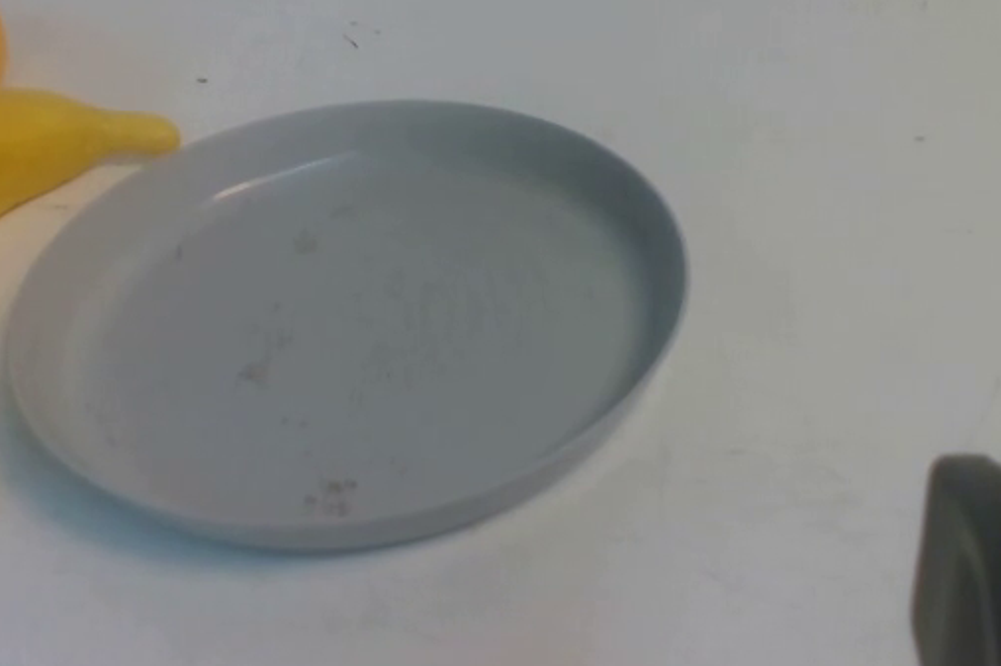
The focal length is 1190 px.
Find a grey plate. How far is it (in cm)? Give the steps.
Pixel: (345, 321)
Endpoints: (9, 384), (684, 272)
Size in pixels = sqrt((684 - 9)^2 + (384 - 272)^2) = 684 px
Physical size ≈ 18.0 cm
Depth = focal length * physical size / size in pixels = 1190 * 18.0 / 684 = 31.3 cm
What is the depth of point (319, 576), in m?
0.273
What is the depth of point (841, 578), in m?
0.272
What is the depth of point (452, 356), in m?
0.326
